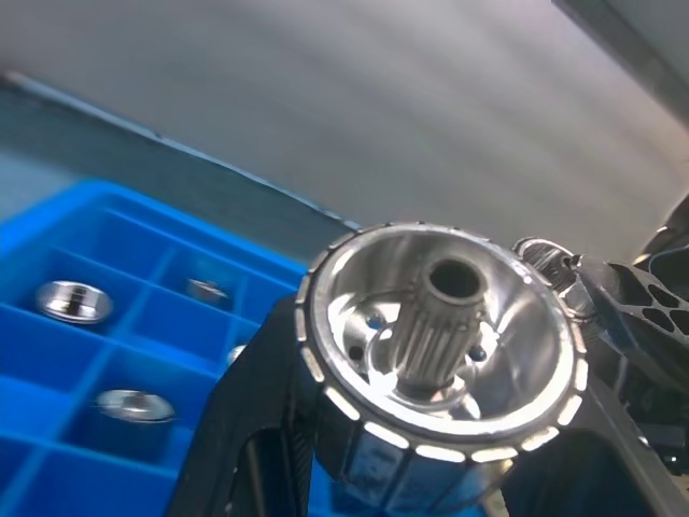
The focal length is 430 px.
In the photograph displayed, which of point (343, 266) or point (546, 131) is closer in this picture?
point (343, 266)

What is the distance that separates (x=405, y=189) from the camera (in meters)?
0.663

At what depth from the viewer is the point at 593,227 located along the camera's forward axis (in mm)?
770

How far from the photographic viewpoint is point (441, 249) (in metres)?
0.077

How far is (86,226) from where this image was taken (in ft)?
0.817

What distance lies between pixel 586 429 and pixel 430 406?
2.3cm

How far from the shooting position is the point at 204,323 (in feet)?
0.814

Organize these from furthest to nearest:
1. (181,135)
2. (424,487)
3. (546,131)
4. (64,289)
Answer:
(546,131), (181,135), (64,289), (424,487)

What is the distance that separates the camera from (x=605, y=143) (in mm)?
690

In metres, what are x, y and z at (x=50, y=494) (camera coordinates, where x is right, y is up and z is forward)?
(-0.094, -0.074, 0.134)

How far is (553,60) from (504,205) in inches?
8.85

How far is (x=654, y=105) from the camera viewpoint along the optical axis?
2.203 feet

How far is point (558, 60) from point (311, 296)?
0.692 metres

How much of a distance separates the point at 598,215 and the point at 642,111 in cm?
18.3

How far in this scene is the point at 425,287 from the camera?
0.063 m

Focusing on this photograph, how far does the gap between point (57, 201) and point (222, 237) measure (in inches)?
3.93

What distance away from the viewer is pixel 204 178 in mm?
538

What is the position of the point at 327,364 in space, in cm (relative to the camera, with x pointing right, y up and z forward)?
(-0.2, -1.5, 6.1)

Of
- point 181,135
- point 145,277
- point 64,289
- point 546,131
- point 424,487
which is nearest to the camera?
point 424,487

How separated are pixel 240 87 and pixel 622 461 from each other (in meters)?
0.575

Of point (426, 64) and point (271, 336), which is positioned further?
point (426, 64)

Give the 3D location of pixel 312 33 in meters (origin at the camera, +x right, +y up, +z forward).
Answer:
(-0.040, 0.292, 0.530)
